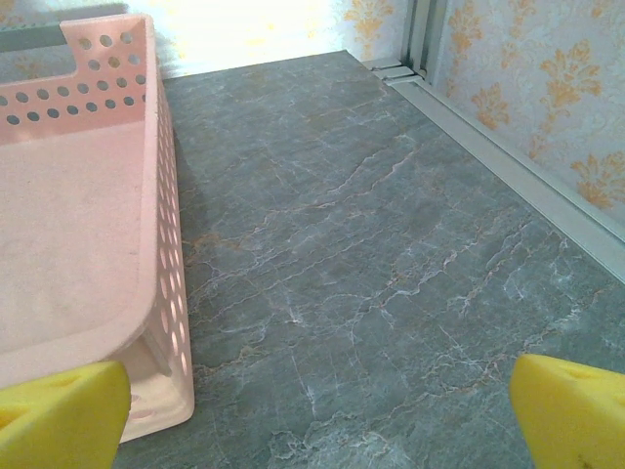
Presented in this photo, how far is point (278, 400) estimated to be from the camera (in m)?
0.162

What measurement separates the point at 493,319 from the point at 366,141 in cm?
17.4

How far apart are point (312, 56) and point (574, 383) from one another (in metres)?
0.442

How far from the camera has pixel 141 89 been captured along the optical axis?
0.315m

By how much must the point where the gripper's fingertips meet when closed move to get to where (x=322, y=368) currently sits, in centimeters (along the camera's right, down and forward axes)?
(0.2, 2.7, 7.9)

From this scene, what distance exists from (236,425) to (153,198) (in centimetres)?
9.7

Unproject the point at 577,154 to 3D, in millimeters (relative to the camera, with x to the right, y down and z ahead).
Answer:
(221, -65, 321)

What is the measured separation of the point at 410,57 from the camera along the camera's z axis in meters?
0.469

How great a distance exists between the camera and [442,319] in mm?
188

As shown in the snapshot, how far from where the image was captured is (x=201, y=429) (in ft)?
0.507

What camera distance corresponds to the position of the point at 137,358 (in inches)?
4.30

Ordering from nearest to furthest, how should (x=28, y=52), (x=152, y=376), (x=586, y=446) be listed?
(x=586, y=446) → (x=152, y=376) → (x=28, y=52)

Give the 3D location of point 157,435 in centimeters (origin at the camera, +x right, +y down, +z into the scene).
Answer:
(-6.4, 8.3, 15.4)

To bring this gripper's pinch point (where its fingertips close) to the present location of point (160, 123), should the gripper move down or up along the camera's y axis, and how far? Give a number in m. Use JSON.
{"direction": "up", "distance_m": 0.089}

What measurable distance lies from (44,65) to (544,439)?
375 mm

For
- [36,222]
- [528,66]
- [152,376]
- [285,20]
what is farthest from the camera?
[285,20]

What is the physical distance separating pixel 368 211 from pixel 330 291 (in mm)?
68

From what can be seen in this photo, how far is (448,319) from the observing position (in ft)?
0.617

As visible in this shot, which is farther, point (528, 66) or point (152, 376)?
point (528, 66)

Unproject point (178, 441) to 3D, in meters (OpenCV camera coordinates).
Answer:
(-0.055, 0.084, 0.152)

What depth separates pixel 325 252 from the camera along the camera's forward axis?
0.730 ft

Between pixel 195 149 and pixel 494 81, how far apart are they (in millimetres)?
304

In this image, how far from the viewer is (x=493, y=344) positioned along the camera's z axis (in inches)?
7.00

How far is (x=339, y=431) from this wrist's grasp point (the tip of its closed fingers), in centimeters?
7.5

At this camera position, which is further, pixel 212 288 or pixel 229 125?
pixel 229 125

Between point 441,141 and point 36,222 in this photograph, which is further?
point 441,141

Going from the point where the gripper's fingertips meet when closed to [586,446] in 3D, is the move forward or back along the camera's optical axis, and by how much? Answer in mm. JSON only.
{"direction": "back", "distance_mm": 25}
